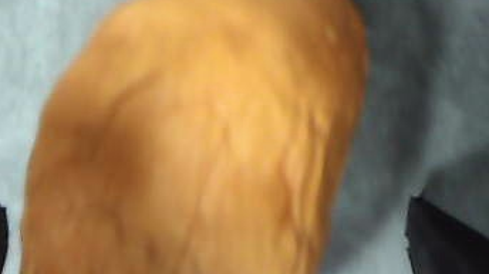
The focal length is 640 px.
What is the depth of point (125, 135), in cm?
9.2
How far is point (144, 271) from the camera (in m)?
0.094
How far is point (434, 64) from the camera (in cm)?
12.2
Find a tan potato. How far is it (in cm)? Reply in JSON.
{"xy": [189, 155], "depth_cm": 9.0}
